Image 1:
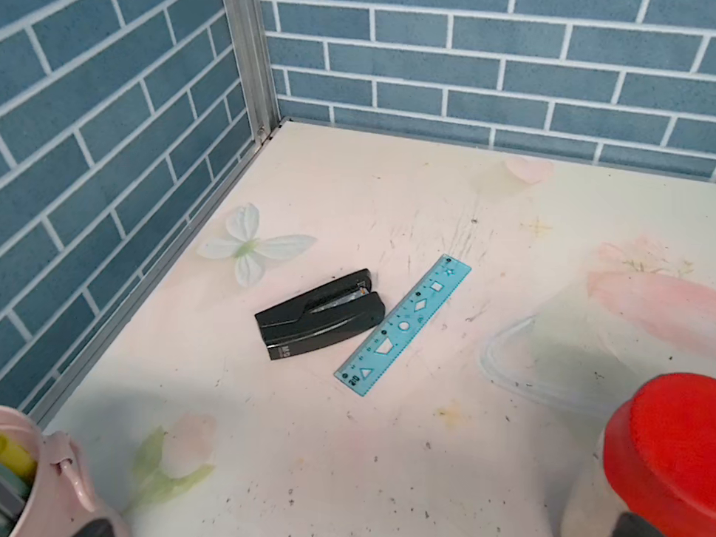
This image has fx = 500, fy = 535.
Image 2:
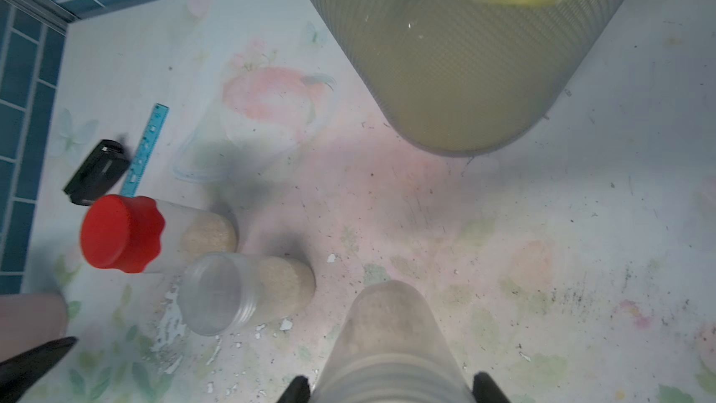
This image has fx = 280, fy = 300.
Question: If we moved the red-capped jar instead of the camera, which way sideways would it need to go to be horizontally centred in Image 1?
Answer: left

